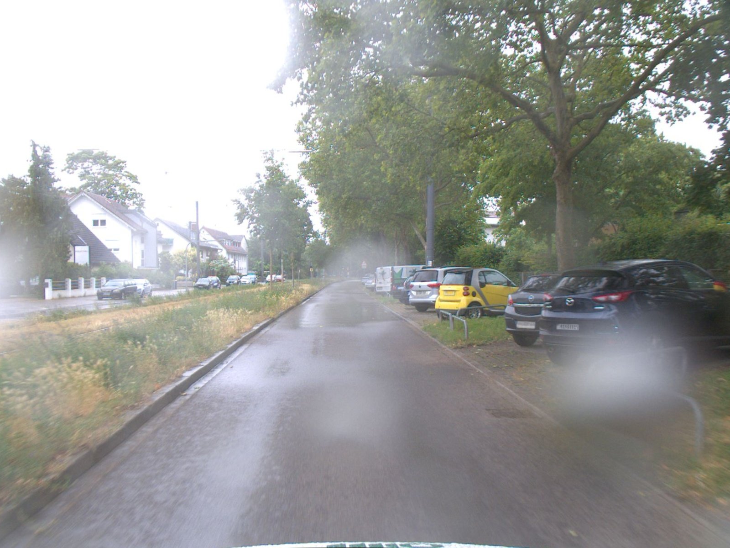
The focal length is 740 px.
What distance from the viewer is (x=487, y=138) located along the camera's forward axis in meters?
22.2

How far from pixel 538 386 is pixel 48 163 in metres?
55.2

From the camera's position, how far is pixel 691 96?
17.2m

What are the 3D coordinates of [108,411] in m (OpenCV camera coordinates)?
(-2.52, 1.29, 7.19)

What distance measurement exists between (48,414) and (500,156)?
24.1m

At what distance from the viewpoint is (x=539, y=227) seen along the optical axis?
30879 mm

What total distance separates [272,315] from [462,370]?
12518mm

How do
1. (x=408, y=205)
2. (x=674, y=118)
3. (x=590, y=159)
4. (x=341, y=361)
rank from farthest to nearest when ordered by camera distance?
(x=408, y=205) > (x=590, y=159) > (x=674, y=118) > (x=341, y=361)

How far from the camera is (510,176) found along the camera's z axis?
28.9 meters

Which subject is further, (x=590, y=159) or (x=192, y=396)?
(x=590, y=159)

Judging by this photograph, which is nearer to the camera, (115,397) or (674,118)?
(115,397)

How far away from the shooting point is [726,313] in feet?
36.5

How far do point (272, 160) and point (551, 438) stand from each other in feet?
92.6

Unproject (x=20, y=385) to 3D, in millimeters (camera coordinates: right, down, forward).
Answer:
(-3393, 1046, 7175)

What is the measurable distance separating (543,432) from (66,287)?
175ft

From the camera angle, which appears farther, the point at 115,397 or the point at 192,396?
the point at 192,396

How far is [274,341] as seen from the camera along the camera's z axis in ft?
52.2

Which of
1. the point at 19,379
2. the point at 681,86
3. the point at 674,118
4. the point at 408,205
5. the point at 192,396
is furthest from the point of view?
the point at 408,205

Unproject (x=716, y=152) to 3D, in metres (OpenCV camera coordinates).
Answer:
(6.99, -2.29, 14.81)

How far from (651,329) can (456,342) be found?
204 inches

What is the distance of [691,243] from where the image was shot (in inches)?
749

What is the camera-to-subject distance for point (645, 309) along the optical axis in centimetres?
1023

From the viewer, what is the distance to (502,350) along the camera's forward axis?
13.8 metres
